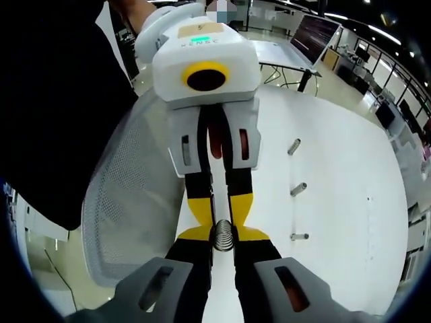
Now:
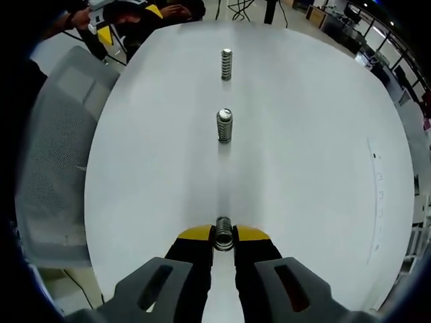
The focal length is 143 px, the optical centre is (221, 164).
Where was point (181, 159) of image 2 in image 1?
[271, 204]
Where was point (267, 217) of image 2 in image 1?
[310, 234]
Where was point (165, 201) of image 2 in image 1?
[262, 227]
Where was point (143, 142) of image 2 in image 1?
hidden
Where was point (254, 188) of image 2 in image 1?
[305, 219]
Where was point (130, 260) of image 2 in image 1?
[228, 269]
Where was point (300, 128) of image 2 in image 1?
[326, 187]
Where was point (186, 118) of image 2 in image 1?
[272, 179]
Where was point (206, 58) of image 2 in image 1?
[275, 132]
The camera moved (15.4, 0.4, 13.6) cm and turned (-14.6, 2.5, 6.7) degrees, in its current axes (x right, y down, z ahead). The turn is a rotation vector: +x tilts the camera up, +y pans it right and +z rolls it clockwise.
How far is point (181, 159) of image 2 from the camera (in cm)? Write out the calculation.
In image 1: (271, 204)
Lens distortion: too large to triangulate
Depth: about 17.4 cm
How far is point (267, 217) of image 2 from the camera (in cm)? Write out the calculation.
In image 1: (310, 234)
Lens distortion: too large to triangulate
Depth: about 15.7 cm
